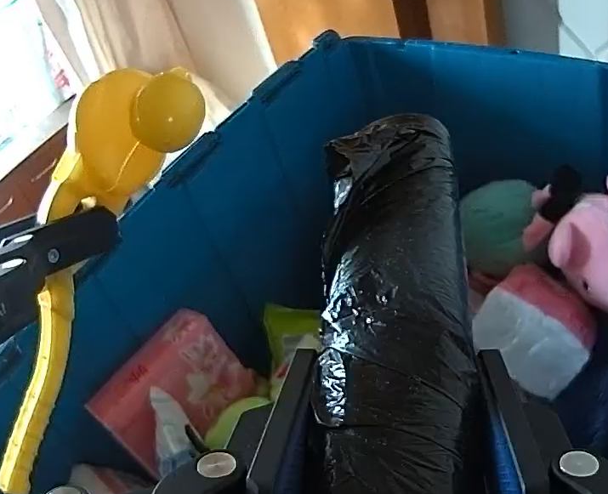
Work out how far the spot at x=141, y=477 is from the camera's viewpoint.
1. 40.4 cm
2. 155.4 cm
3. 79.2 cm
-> 1. 40.4 cm
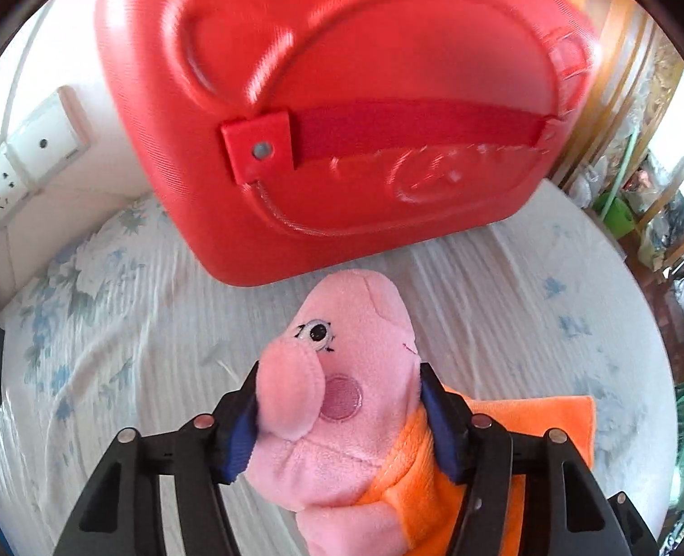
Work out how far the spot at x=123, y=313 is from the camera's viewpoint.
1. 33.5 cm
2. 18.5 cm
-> 2. 18.5 cm
